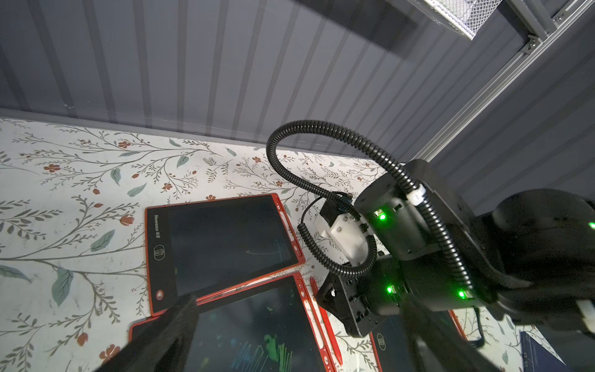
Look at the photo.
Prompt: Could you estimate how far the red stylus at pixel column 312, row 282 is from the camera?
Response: 343 mm.

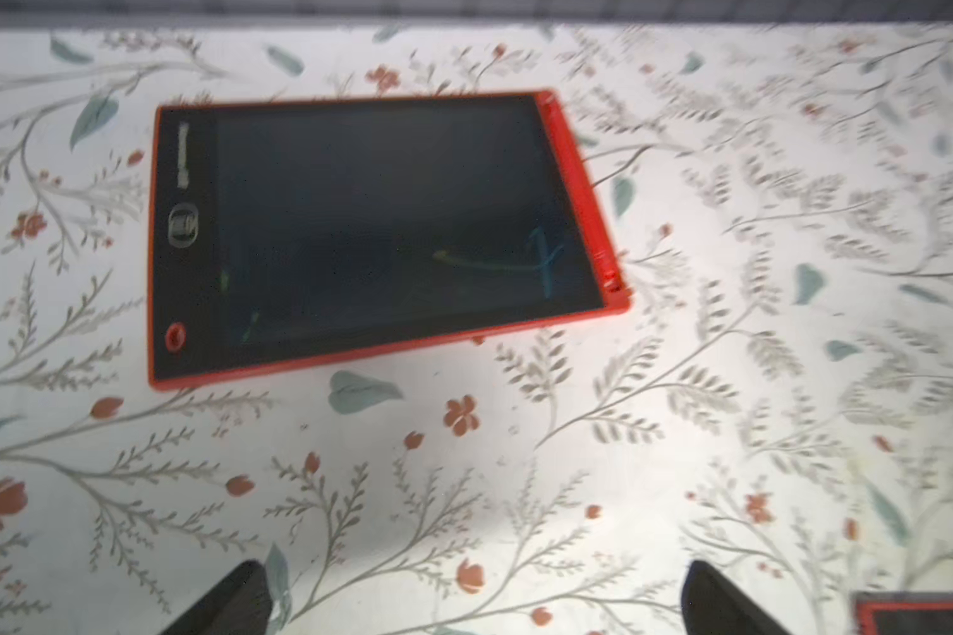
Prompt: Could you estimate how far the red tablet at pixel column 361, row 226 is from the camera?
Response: 213 mm.

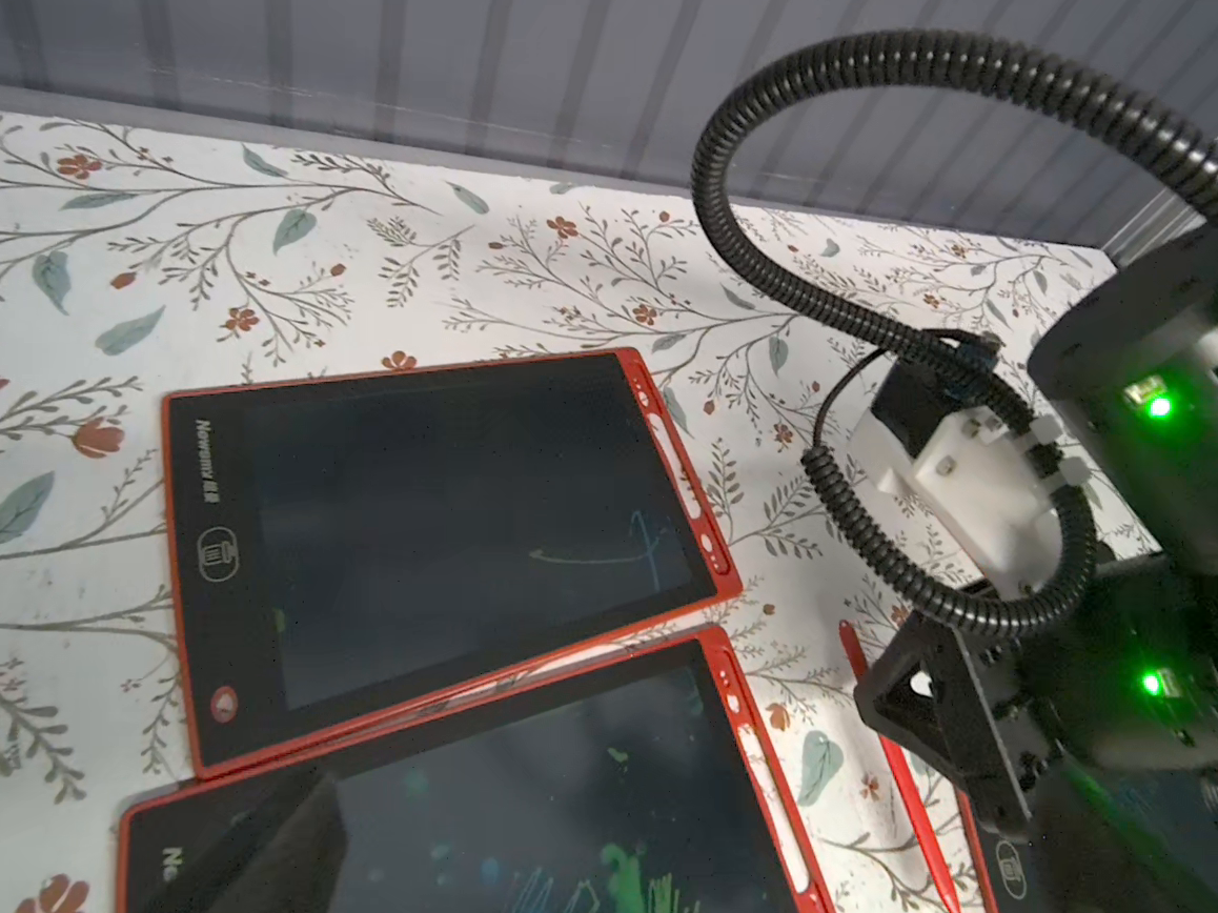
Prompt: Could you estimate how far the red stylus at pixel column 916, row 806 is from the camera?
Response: 309 mm.

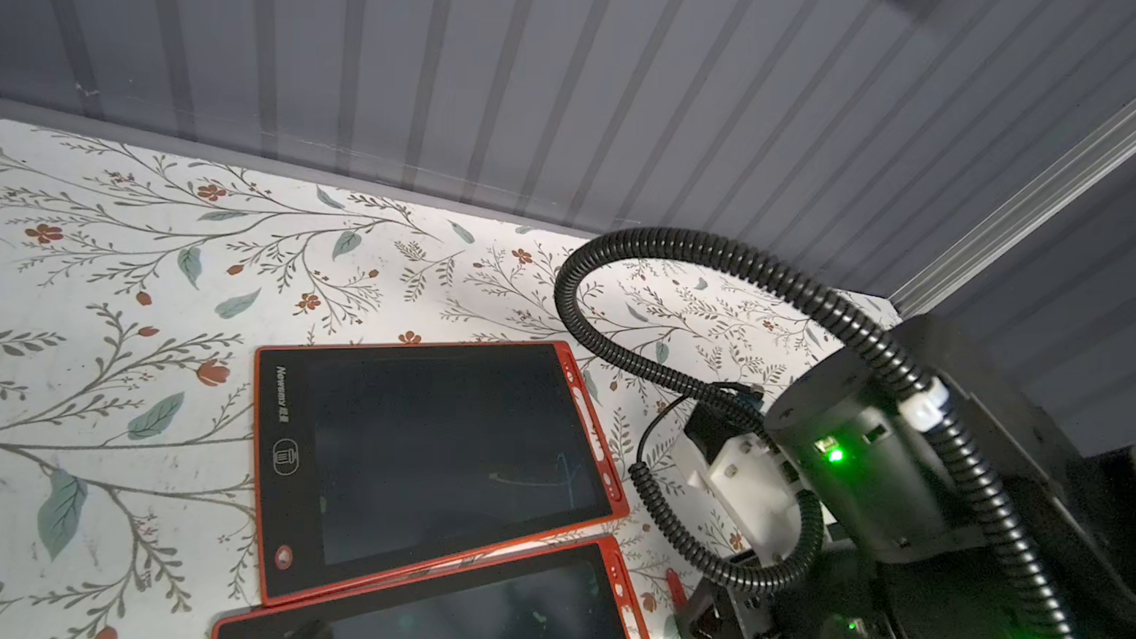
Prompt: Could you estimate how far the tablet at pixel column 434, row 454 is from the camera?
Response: 312 mm.

